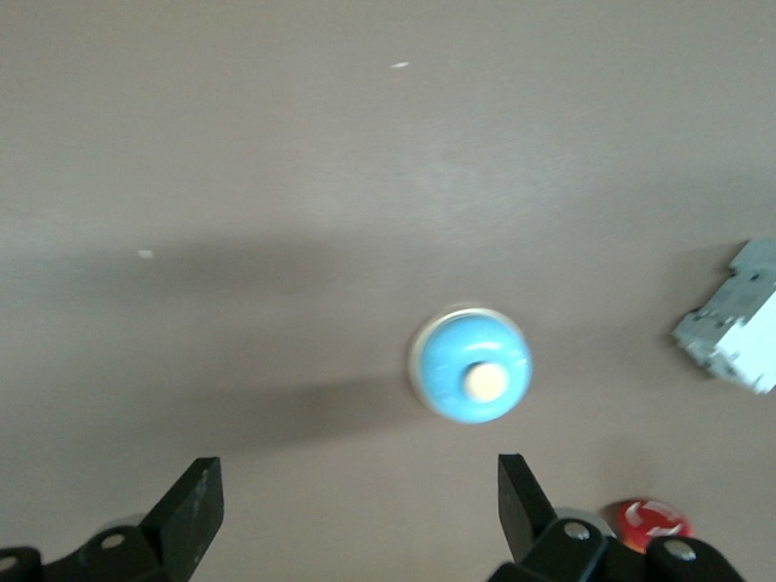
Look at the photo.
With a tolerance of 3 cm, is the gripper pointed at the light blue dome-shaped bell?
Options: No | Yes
No
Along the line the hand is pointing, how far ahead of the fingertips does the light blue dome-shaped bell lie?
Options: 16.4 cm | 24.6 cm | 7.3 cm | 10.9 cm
7.3 cm
